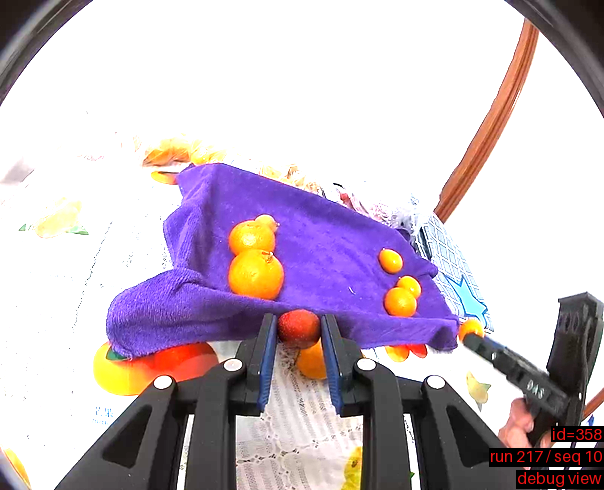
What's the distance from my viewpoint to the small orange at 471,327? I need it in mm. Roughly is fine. 175 millimetres.
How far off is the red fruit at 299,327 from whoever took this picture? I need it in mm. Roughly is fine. 108 millimetres.
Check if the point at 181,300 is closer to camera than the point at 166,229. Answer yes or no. Yes.
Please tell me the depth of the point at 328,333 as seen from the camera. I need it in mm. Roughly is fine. 100 millimetres.
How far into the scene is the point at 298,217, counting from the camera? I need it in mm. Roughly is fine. 316 millimetres.
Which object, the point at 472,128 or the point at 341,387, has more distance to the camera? The point at 472,128.
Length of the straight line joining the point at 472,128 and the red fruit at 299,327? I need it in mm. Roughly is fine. 806 millimetres.
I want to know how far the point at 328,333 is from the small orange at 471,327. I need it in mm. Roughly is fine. 178 millimetres.
